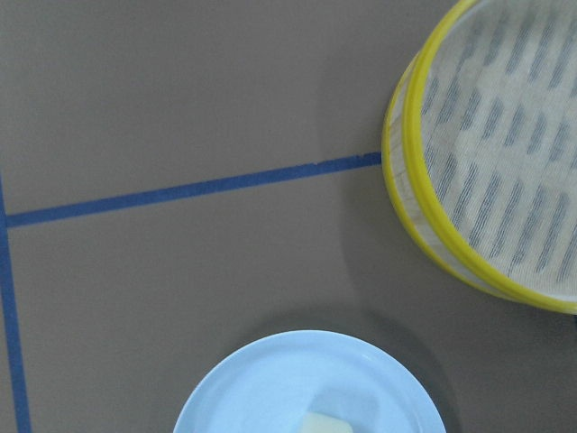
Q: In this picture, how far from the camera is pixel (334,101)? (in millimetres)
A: 309 millimetres
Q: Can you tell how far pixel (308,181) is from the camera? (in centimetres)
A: 31 centimetres
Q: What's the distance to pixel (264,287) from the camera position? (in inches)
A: 12 inches
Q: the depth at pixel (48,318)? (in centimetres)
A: 30 centimetres
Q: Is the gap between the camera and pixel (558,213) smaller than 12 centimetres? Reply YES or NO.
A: NO
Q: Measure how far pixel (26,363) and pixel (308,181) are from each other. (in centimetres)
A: 24 centimetres
